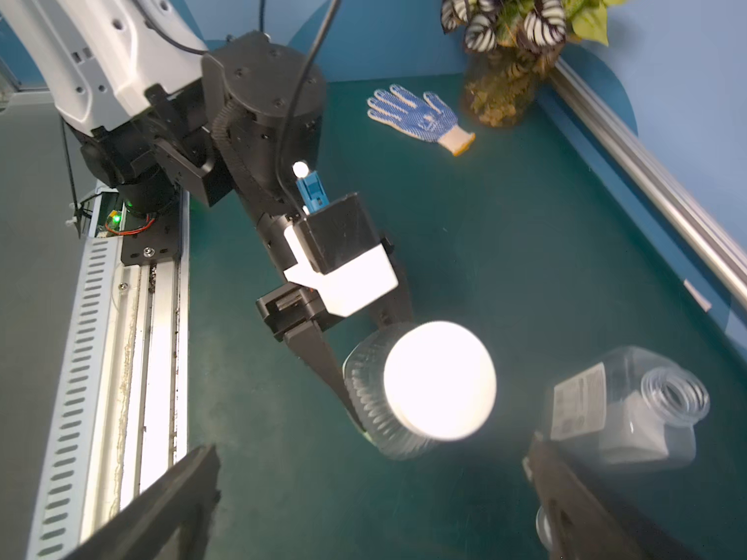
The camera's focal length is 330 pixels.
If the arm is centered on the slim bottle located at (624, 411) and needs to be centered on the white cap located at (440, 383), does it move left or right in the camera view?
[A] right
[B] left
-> B
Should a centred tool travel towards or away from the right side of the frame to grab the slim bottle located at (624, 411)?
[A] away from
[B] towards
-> B
